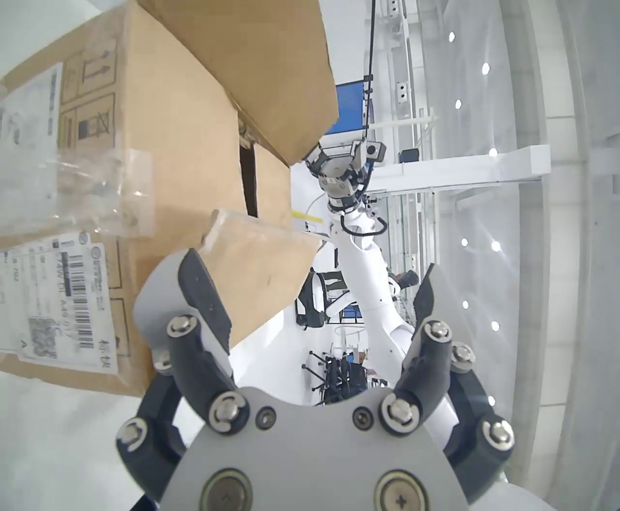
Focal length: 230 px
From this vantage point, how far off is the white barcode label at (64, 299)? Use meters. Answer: 0.132
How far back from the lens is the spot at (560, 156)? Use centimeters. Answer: 376.5
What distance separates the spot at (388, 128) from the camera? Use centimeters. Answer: 581.9
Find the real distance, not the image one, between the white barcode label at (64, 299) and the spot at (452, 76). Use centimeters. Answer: 777.5
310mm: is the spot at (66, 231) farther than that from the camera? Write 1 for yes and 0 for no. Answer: 0
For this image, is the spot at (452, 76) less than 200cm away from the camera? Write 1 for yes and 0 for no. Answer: 0
